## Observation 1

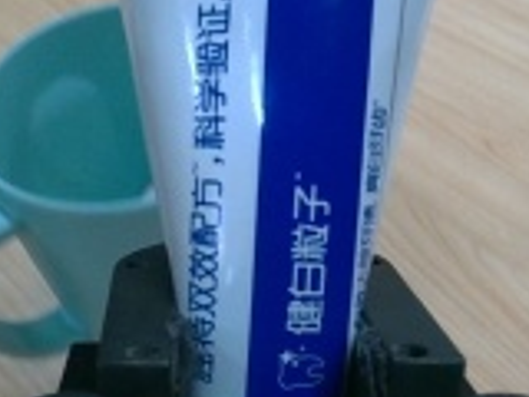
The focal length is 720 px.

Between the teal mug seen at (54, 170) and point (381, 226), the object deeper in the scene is point (381, 226).
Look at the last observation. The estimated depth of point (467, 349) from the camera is 26.2 centimetres.
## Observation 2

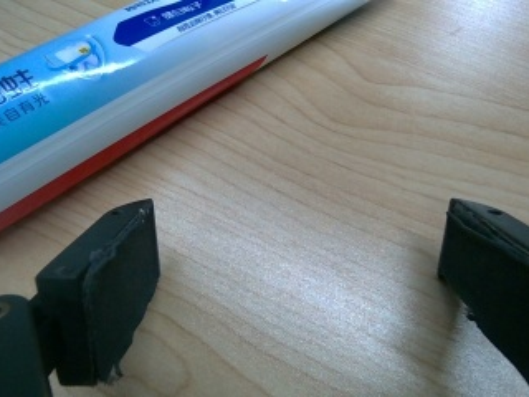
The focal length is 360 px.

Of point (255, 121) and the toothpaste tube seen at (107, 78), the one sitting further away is point (255, 121).
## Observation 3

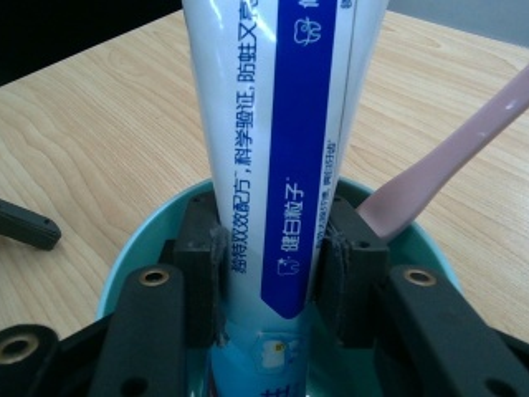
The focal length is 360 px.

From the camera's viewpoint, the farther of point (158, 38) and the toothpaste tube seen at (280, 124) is point (158, 38).
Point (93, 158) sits 27.3 centimetres from the camera.
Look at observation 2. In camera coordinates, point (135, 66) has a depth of 10.4 centimetres.
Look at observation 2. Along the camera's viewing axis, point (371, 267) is 10.4 centimetres out.
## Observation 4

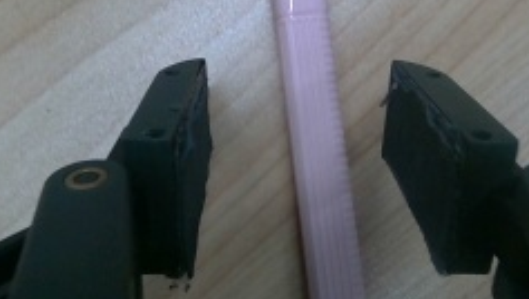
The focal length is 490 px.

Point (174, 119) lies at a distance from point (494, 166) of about 5.0 centimetres.
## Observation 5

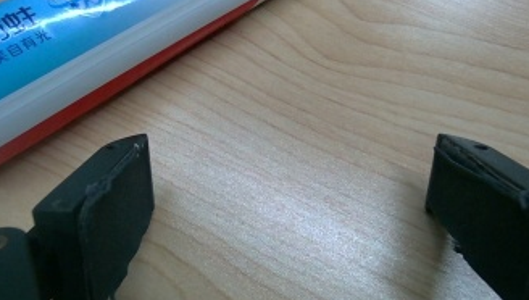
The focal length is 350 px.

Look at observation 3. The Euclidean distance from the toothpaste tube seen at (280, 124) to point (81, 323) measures 17.8 centimetres.
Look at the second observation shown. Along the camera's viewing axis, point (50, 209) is 11.6 centimetres out.
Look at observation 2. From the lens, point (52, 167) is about 9.9 centimetres away.
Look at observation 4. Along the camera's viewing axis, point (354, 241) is 11.6 centimetres out.
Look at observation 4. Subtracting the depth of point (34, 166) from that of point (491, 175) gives -4.4 centimetres.
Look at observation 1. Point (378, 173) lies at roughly 7.7 centimetres from the camera.
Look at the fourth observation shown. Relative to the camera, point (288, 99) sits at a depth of 11.7 centimetres.
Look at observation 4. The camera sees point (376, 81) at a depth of 12.0 centimetres.
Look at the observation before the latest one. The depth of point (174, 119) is 7.9 centimetres.
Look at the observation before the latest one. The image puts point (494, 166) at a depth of 7.3 centimetres.
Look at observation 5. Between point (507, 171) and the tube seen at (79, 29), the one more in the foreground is point (507, 171).
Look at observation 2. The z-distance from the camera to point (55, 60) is 9.8 centimetres.
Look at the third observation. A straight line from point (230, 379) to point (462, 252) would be 17.3 centimetres long.
